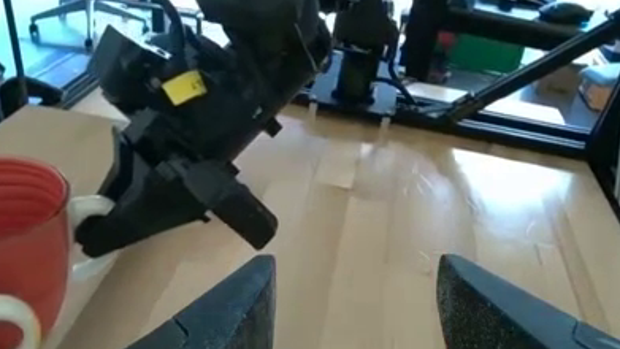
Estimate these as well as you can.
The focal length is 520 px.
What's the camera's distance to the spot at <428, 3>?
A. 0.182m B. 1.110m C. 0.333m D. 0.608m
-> B
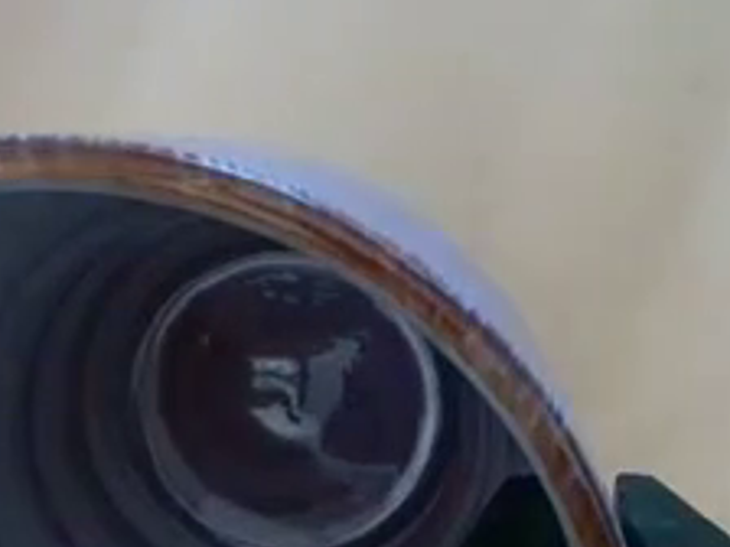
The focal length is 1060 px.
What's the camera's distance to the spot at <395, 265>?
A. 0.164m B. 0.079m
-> B
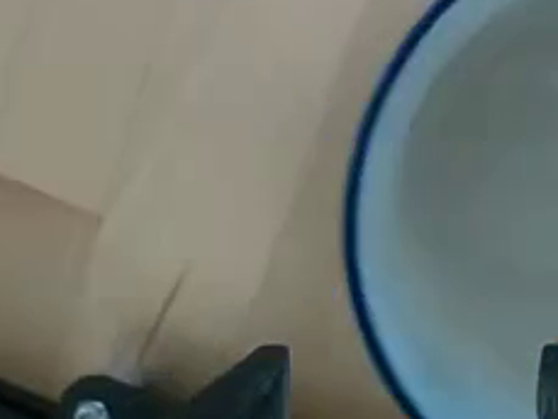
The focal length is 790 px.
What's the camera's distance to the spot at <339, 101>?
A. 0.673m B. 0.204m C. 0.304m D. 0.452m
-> B
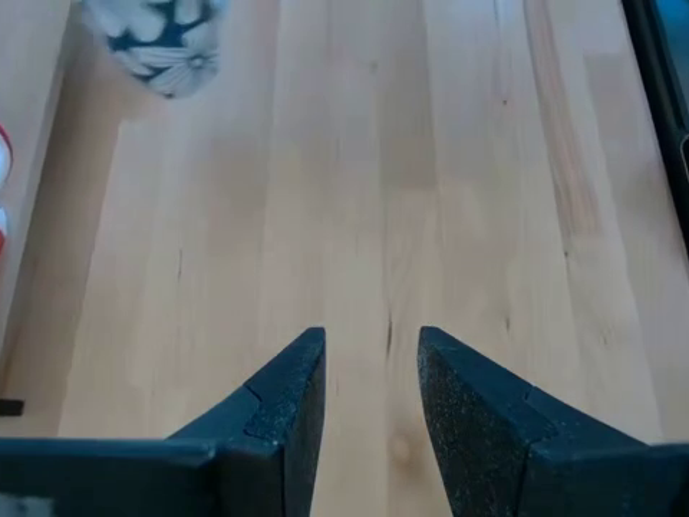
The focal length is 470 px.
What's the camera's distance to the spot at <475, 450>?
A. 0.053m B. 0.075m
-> B
